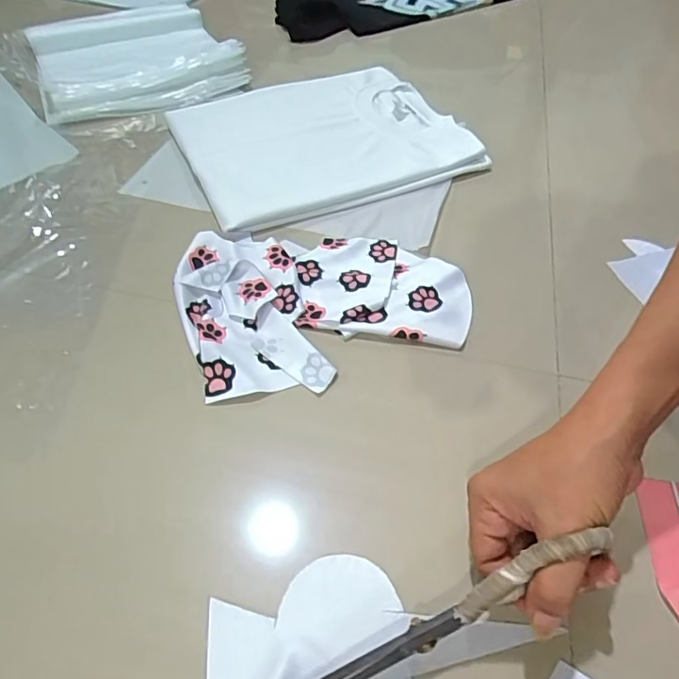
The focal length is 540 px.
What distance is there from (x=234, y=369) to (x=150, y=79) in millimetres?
525

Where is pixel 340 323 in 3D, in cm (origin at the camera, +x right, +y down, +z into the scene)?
(0.1, -1.6, 52.4)

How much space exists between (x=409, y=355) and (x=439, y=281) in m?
0.104

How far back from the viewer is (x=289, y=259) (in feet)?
1.873

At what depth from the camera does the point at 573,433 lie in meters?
0.343

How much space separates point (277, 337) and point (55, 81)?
1.859 ft

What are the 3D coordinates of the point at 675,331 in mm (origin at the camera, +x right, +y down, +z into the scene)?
(213, -5, 346)

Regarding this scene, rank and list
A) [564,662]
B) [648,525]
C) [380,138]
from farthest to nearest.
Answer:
[380,138]
[648,525]
[564,662]

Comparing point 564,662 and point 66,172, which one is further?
point 66,172

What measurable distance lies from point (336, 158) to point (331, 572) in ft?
1.634

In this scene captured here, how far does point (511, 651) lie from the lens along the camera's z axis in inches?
14.15

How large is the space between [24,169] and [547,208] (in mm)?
680

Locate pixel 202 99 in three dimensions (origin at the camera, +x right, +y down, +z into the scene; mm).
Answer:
(-211, -370, 810)

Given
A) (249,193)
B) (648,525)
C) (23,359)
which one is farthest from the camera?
(249,193)

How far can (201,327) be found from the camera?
1.660 feet

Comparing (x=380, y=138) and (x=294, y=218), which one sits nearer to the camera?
(x=294, y=218)

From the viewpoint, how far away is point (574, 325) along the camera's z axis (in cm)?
55.5

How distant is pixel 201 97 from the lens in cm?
80.7

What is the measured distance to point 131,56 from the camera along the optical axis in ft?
2.781

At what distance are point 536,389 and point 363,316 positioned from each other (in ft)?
0.569

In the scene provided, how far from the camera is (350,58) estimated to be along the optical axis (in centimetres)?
107.8

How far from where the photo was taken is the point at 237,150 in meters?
0.684

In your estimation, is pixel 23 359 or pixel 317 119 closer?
pixel 23 359
